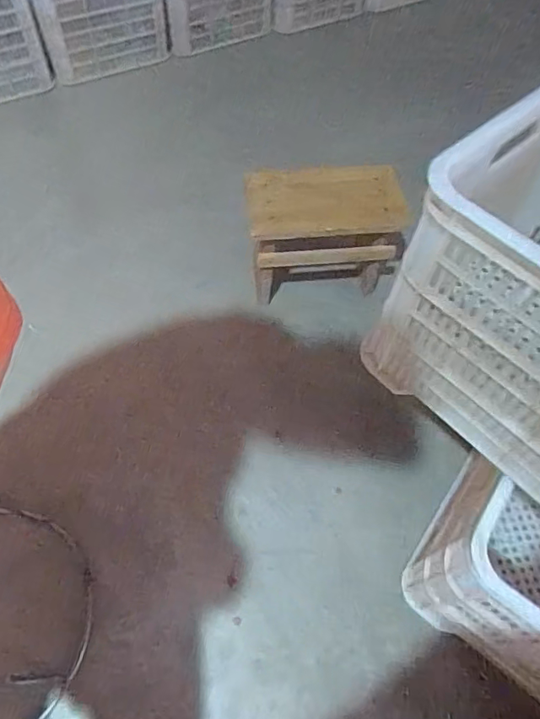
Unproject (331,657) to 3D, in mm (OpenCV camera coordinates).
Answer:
(97, 476, 815)

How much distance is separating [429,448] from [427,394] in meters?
0.374

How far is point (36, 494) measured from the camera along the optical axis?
2.929 ft

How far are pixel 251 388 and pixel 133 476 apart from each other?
0.979ft

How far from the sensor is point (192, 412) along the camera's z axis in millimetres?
1019

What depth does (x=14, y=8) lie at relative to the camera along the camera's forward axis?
1277 millimetres

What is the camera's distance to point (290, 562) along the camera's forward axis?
2.921 ft

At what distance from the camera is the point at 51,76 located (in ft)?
4.740

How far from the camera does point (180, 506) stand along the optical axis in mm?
930

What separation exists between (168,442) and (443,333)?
61.6cm

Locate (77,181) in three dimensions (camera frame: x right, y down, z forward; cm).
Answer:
(-63.4, -58.6, 155.1)

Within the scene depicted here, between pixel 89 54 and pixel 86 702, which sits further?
pixel 89 54

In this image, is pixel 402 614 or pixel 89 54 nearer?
pixel 402 614

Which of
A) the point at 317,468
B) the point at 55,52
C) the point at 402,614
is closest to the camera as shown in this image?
the point at 402,614

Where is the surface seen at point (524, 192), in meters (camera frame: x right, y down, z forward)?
(0.426, -0.281, 0.817)

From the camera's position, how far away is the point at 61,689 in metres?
0.769

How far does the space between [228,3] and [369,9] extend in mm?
784

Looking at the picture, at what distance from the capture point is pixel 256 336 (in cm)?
111.6

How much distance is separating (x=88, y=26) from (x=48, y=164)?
0.449 metres

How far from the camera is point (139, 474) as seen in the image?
94.9 centimetres

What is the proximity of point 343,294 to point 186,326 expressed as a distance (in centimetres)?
39.7

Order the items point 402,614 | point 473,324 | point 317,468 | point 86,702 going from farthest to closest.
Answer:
point 317,468, point 402,614, point 86,702, point 473,324

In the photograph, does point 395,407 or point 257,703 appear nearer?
point 257,703
